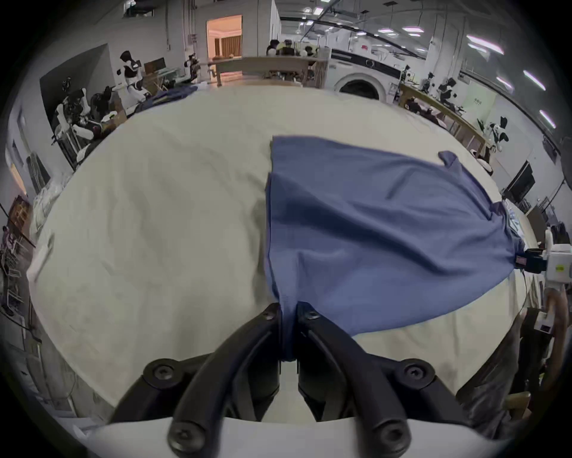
closer one (the surface at (x=332, y=91), the surface at (x=384, y=267)) - the surface at (x=384, y=267)
nearer to lens (the surface at (x=196, y=98) / the surface at (x=258, y=234)) - the surface at (x=258, y=234)
farther item, the surface at (x=187, y=332) vs the surface at (x=397, y=283) - the surface at (x=397, y=283)
the surface at (x=319, y=277) depth (from camera) - 15.4 cm
dist the surface at (x=319, y=277) to the surface at (x=187, y=332) - 13.3 cm
